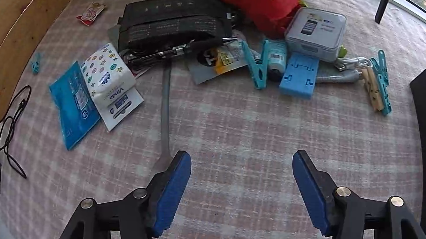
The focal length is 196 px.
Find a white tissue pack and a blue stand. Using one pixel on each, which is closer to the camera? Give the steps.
White tissue pack: pixel (107, 77), depth ≈ 17.0 cm
Blue stand: pixel (298, 77), depth ≈ 21.0 cm
Depths: 17.0 < 21.0
Closer: white tissue pack
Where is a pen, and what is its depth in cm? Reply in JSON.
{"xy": [182, 50], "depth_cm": 20.8}
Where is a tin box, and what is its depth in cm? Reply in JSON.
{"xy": [316, 33], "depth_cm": 21.3}
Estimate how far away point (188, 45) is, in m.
0.209
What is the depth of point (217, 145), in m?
0.187
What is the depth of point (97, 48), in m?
0.233
